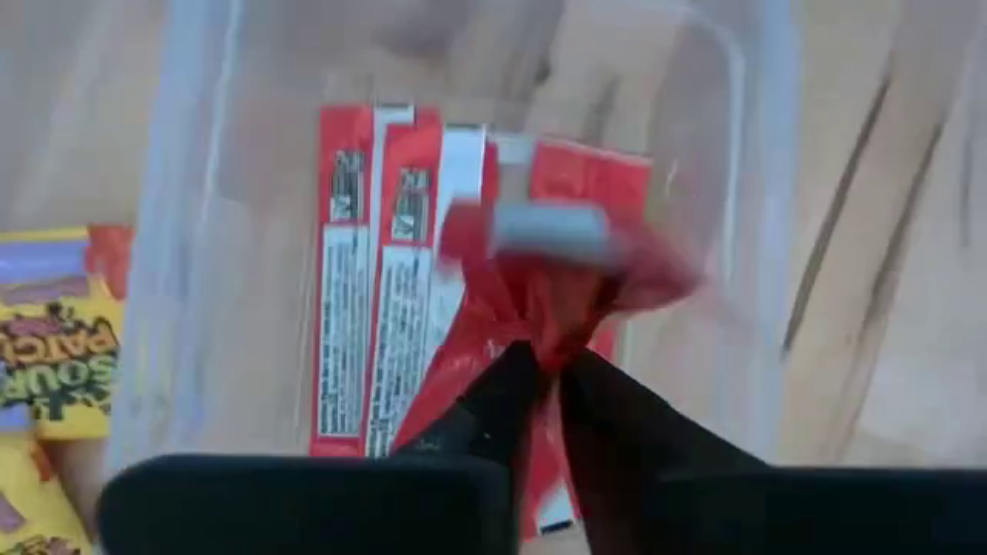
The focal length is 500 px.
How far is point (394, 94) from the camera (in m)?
0.21
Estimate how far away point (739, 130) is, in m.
0.23
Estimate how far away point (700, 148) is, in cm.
22.4
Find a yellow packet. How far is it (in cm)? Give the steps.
Position in the image: (64, 264)
Endpoints: (66, 230), (66, 438)
Size in the image = 438 − 230 = 208 px
Physical size ≈ 7.5 cm
Distance from the camera = focal length × physical size ÷ size in the image = 500 × 7.5 ÷ 208 = 18.0 cm
